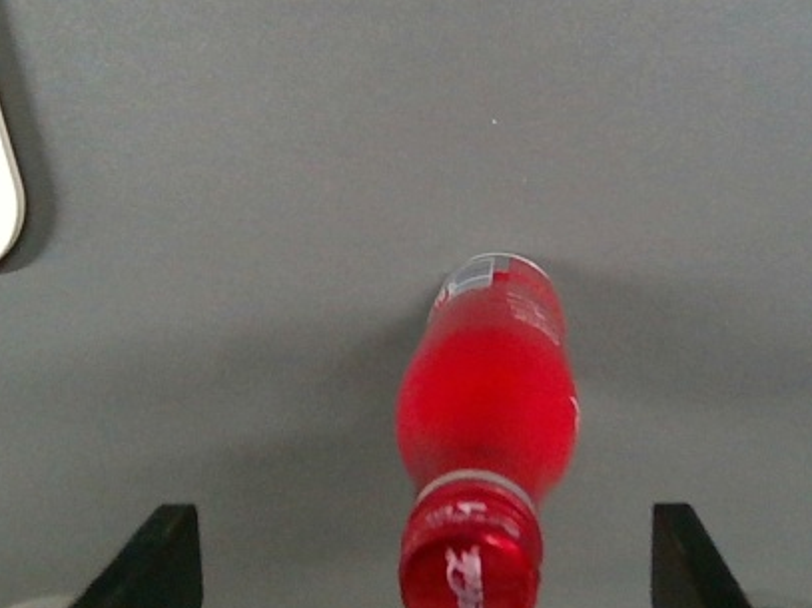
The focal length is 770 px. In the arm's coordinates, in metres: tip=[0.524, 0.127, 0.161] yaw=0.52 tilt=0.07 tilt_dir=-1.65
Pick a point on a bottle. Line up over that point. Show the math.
Bottle: at (485, 423)
Going straight down, the gripper lands at: (417, 518)
Offset right in the picture: about 0.013 m
Offset up in the picture: about 0.009 m
Picture right, in the arm's axes = (cos(yaw), sin(yaw)) = (cos(0.52), sin(0.52)) = (0.868, 0.497)
Picture up, in the arm's axes = (-sin(yaw), cos(yaw)) = (-0.497, 0.868)
Move = offset right * picture right + offset up * picture up = 0.013 * (0.868, 0.497) + 0.009 * (-0.497, 0.868) = (0.007, 0.014) m
New position = tip + move = (0.524, 0.127) + (0.007, 0.014) = (0.531, 0.141) m
Distance to move = sqrt(0.007^2 + 0.014^2) = 0.016 m
Lined up before moving (within 0.02 m)? 0.016 < 0.02, so yes
